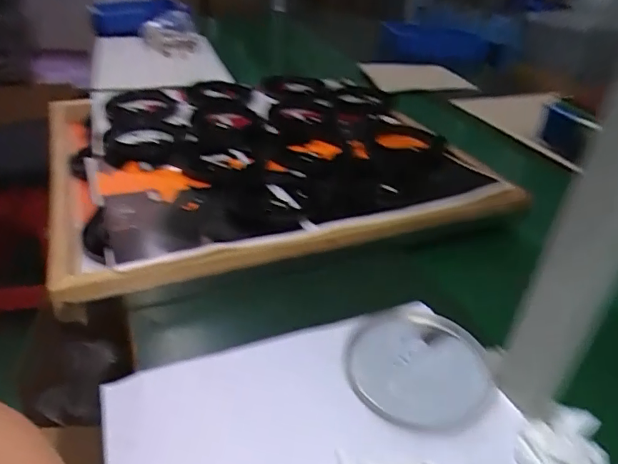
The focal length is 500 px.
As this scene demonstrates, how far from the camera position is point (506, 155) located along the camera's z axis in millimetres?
902

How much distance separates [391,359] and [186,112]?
23.06 inches

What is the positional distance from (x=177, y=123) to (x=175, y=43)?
2.220 feet

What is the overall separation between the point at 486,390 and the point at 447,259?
0.23 meters

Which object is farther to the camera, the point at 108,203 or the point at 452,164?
the point at 452,164

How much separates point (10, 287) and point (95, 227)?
3.624ft

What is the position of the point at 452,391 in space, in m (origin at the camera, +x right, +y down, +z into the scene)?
(0.126, 0.140, 0.441)

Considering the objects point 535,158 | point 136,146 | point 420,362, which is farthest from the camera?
point 535,158

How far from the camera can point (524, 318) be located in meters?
0.43

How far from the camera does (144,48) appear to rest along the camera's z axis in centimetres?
138.4

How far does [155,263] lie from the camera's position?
49.9 centimetres

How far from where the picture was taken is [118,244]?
1.777 ft

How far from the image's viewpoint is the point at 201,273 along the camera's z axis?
1.715ft

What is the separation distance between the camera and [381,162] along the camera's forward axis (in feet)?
2.33

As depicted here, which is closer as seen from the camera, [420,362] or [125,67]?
[420,362]

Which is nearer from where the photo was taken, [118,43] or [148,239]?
[148,239]

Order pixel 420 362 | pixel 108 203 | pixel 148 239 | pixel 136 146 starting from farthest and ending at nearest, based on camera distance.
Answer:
pixel 136 146, pixel 108 203, pixel 148 239, pixel 420 362

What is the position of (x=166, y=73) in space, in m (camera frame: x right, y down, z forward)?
(-0.399, -0.444, 1.373)

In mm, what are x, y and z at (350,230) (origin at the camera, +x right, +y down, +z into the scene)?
(49, -2, 592)

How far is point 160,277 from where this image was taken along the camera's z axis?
1.620ft

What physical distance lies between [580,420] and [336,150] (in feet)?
1.66

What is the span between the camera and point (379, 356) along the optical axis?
467 millimetres

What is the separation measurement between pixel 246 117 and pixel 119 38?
78.0 centimetres
